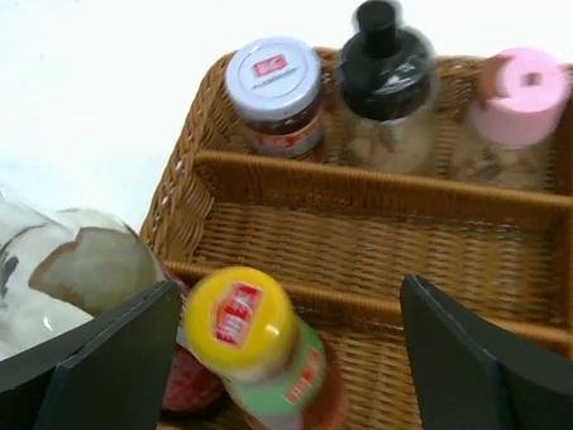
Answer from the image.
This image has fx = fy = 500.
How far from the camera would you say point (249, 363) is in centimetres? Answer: 14.6 cm.
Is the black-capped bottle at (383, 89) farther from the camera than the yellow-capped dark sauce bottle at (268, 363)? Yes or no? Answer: Yes.
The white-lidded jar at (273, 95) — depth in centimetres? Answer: 31.4 cm.
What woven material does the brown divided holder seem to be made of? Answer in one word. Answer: Wicker
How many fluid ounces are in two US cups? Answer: 16 fluid ounces
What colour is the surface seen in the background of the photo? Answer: The surface in the background is white.
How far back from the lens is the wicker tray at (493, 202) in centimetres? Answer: 30.9 cm.
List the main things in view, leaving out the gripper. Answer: Divided basket, jar, and bottles with black, pink and yellow caps
